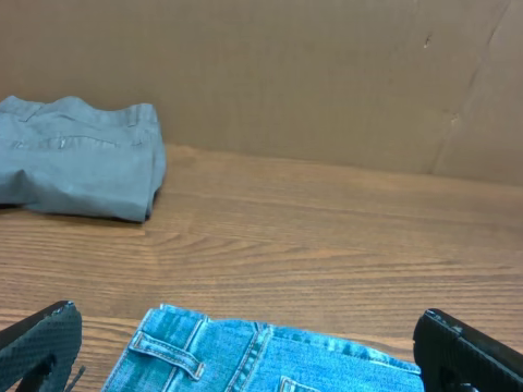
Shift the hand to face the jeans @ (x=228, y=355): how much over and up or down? Left by 1.7 centimeters; down by 15.4 centimeters.
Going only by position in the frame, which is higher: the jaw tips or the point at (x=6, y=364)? The jaw tips.
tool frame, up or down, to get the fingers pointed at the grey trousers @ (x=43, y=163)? Down.
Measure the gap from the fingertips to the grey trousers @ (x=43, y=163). 38.5 centimeters.
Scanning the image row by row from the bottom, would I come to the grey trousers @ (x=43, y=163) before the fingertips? No.
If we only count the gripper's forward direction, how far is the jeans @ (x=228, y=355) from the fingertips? 11.7 centimeters.
